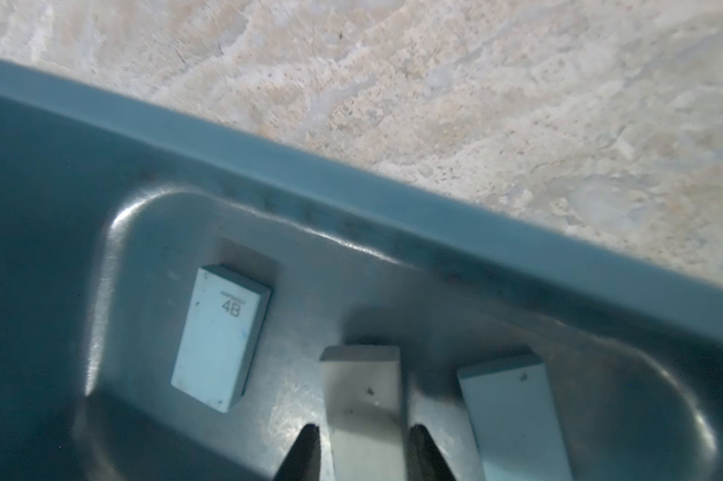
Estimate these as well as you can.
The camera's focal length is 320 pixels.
Turn the picture a quarter turn counterclockwise: would the pale blue eraser at 219,338 be above or below the plain pale eraser at 520,438? Below.
Between the claim that the pale blue eraser at 219,338 is further left than the grey eraser at 362,395 and the claim that the grey eraser at 362,395 is further left than the pale blue eraser at 219,338, which is correct, the second claim or the first claim? The first claim.
Does nudging the plain pale eraser at 520,438 on its right side, as the camera sees it, move it farther or closer, relative to the grey eraser at 362,395? Closer.
